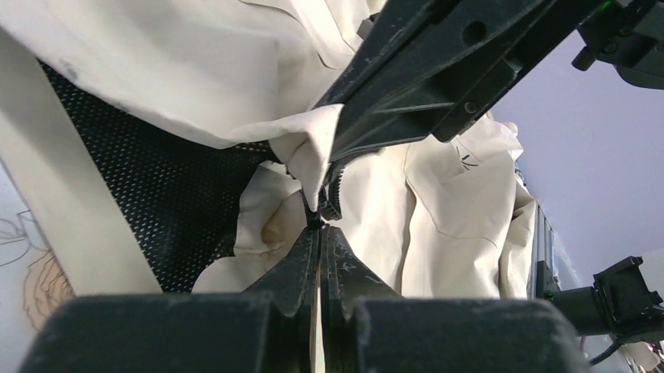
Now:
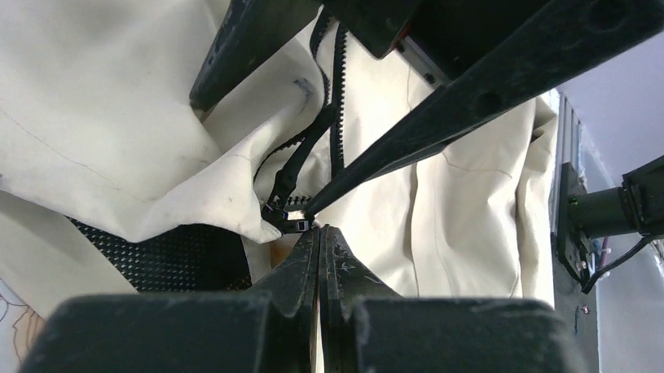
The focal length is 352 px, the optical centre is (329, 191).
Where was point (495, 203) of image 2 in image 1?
[481, 265]
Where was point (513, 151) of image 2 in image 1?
[497, 223]
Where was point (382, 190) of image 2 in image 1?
[377, 237]
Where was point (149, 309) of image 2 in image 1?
on the gripper
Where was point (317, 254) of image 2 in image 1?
on the gripper
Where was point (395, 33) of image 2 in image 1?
moved
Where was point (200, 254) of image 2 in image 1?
[210, 249]
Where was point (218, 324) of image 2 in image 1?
on the gripper
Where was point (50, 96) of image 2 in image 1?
[119, 80]
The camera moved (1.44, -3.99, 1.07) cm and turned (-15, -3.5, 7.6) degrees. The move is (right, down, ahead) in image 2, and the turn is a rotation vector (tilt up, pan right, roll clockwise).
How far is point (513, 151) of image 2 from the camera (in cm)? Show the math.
Match in image 1: (497, 223)
Lens distortion: small
With the camera's turn undone = (497, 223) rotated by (15, 3.5, -7.6) degrees = (524, 105)
Shift in y = 105 - 151 = -46 px
Pixels from centre = 105 - 191 = -86 px
Depth = (focal length * move down - pixels from centre * move ahead) / shift = (352 * (-3.99) - (-86) * 1.07) / (-46) = (-1404.48 - (-92.02)) / (-46) = -1312.46 / (-46) = 28.5 cm
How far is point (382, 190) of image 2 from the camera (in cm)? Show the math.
Match in image 1: (377, 237)
Lens distortion: small
With the camera's turn undone = (377, 237) rotated by (15, 3.5, -7.6) degrees = (399, 136)
Shift in y = 136 - 190 = -54 px
Pixels from centre = 136 - 191 = -55 px
Depth = (focal length * move down - pixels from centre * move ahead) / shift = (352 * (-3.99) - (-55) * 1.07) / (-54) = (-1404.48 - (-58.85)) / (-54) = -1345.63 / (-54) = 24.9 cm
